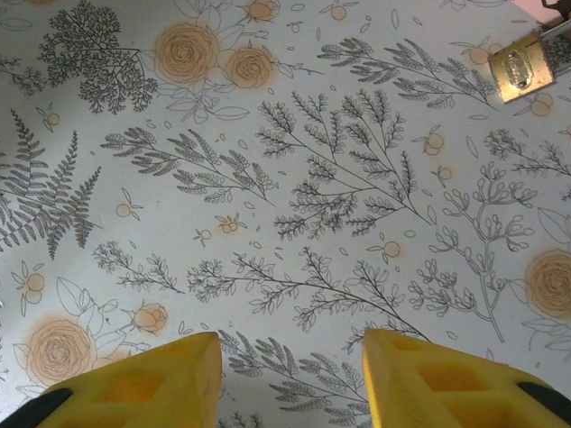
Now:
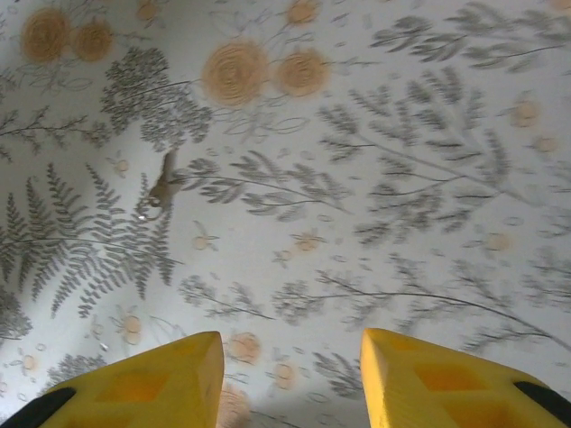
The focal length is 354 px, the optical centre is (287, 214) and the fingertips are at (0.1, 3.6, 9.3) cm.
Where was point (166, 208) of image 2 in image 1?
[93, 170]
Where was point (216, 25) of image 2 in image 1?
[177, 2]
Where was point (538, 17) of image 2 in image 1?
[456, 65]
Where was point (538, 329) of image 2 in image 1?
[414, 328]
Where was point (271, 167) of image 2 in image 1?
[206, 148]
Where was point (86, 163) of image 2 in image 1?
[11, 108]
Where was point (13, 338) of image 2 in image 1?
out of view
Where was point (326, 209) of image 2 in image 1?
[252, 197]
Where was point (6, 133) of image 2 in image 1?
out of view
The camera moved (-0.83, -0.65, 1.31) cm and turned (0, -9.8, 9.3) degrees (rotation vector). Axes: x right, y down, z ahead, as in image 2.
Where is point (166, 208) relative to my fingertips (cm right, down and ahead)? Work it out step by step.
Match in image 1: (93, 170)
Lens distortion: small
Corrected for the turn = (93, 170) rotated by (0, 9.8, -9.3) degrees = (161, 198)
Disparity in y = 198 - 208 = -10 px
Pixels from centre = 198 - 214 = -16 px
Depth = (focal length * move down - pixels from centre * move ahead) / disparity = (354 * (-0.65) - (-16) * 1.31) / (-10) = (-230.1 - (-20.96)) / (-10) = -209.14 / (-10) = 20.9 cm
Right of the camera = (x - centre x) * depth / focal length = (166 - 287) * 20.9 / 354 = -7.1 cm
Down from the camera = (y - centre y) * depth / focal length = (208 - 214) * 20.9 / 354 = -0.4 cm
From the fingertips = (right, down, depth) - fingertips = (-7.1, -0.4, 20.9) - (0.1, 3.6, 9.3) = (-7.2, -4.0, 11.6) cm
Between the fingers? no
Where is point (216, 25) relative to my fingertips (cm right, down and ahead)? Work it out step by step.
Match in image 1: (177, 2)
Lens distortion: small
Corrected for the turn = (177, 2) rotated by (0, 9.8, -9.3) degrees = (210, 26)
Disparity in x = 210 - 216 = -6 px, too small to triangulate
Depth ≈ 21.8 cm
Right of the camera ≈ -4.4 cm
Down from the camera ≈ -11.8 cm
From the fingertips = (right, down, depth) - fingertips = (-4.4, -11.8, 21.8) - (0.1, 3.6, 9.3) = (-4.5, -15.4, 12.5) cm
Between the fingers? no
